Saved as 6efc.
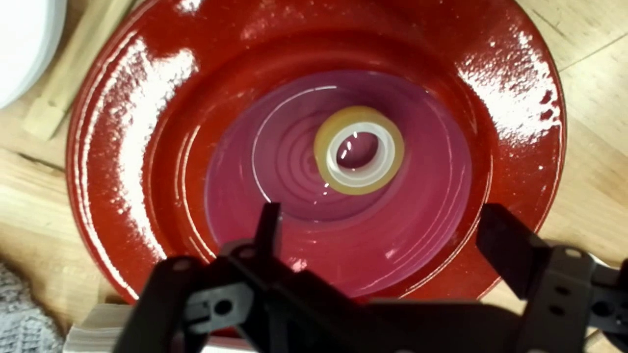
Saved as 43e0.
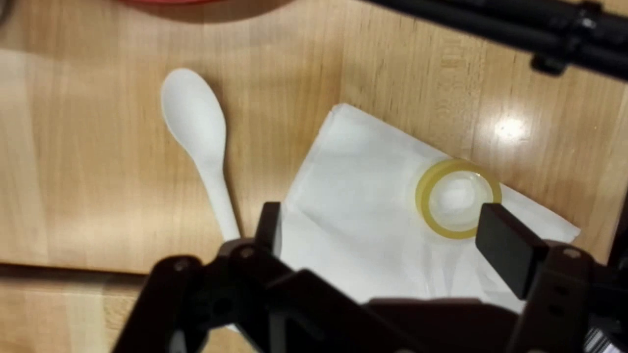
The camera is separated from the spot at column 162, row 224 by 23.1 cm.
